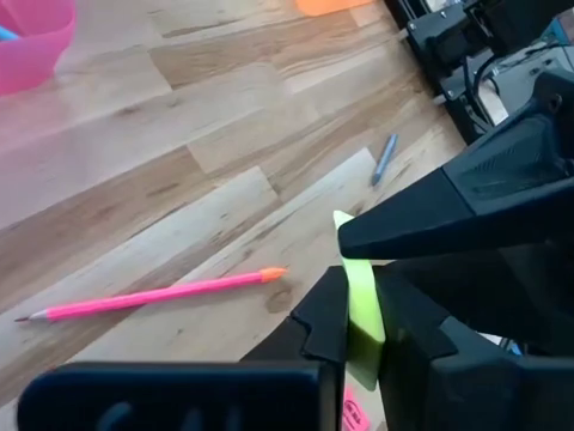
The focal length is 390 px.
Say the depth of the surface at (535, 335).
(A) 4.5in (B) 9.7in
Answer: (A) 4.5in
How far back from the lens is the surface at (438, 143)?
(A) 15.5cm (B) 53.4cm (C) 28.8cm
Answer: (B) 53.4cm
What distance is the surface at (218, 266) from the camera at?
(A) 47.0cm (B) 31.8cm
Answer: (B) 31.8cm
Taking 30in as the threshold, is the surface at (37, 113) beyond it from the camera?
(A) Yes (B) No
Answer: (B) No
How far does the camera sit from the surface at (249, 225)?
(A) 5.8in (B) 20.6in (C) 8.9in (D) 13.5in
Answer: (D) 13.5in
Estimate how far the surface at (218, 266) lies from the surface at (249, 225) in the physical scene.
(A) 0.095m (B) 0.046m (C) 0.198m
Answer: (B) 0.046m
